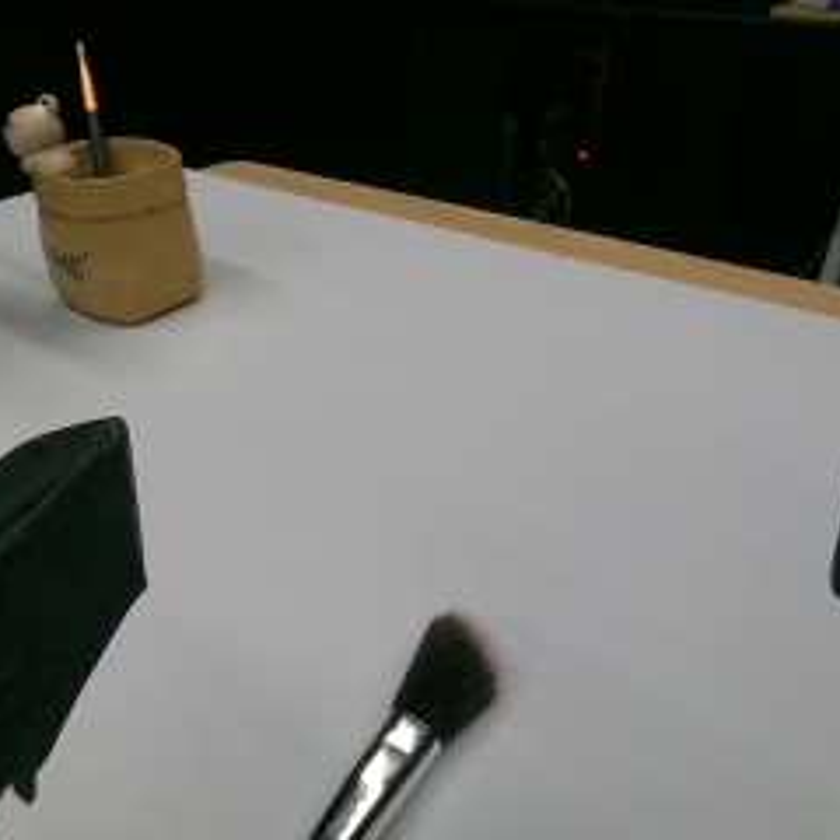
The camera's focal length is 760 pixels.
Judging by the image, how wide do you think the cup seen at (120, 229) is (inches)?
3.0 in.
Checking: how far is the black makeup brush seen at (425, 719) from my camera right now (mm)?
187 mm.
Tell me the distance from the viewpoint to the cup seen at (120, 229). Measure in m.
0.367 m.
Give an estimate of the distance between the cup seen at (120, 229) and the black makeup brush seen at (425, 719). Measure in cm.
28.5 cm.
